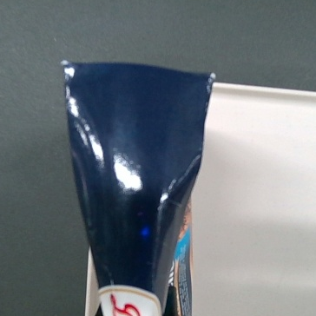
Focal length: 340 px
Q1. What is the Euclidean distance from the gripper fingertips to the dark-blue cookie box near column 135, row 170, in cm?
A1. 9

